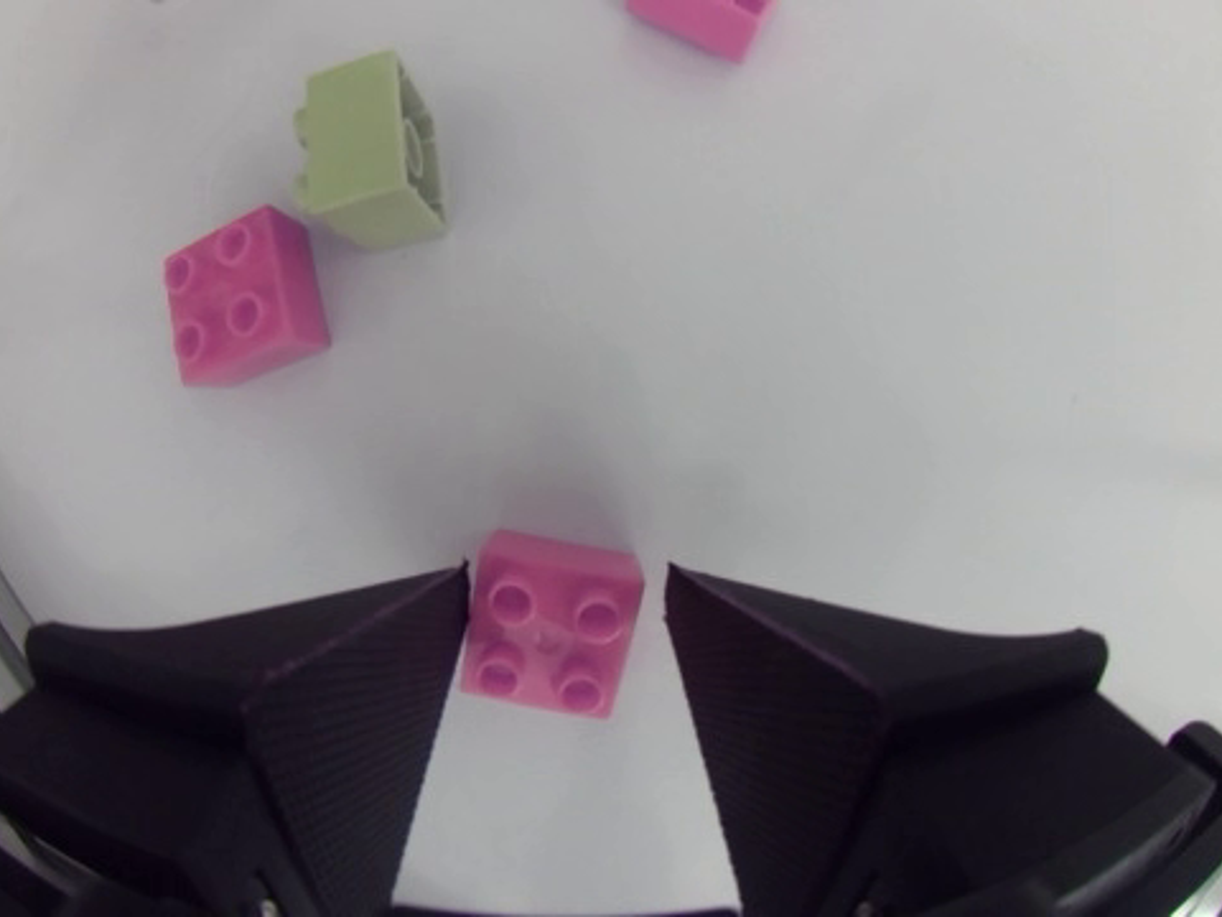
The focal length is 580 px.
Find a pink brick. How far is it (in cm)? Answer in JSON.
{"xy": [556, 589], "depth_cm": 10.4}
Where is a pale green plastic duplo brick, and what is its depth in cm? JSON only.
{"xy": [370, 182], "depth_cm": 9.0}
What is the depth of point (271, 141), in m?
0.121
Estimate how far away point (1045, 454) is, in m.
0.118
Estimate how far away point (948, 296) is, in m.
0.118
